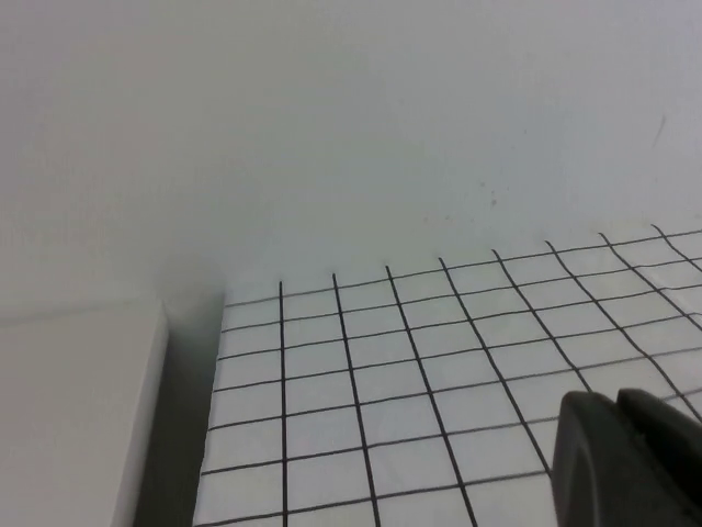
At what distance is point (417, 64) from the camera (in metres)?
0.539

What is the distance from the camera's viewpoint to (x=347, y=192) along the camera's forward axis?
58.4cm

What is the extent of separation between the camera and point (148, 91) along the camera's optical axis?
52.5 centimetres

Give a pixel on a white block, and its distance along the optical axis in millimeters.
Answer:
(77, 407), 480 millimeters

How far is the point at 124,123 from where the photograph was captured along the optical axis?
535 mm

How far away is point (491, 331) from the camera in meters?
0.506

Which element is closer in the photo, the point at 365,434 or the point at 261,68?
the point at 365,434

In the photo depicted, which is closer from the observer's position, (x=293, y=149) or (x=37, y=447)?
(x=37, y=447)

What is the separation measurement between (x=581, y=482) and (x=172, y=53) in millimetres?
493

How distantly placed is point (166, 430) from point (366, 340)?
284 millimetres

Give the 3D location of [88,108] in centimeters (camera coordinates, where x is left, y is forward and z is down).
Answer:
(20.3, 52.6, -13.0)

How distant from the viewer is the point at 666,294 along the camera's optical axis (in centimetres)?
52.2

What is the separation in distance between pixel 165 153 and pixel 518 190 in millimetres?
311

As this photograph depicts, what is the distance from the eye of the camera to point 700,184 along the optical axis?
619mm

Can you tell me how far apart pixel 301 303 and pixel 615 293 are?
0.851 feet

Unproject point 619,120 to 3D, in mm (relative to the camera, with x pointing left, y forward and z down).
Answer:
(-237, 581, -133)

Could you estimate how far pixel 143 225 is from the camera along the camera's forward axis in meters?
0.578
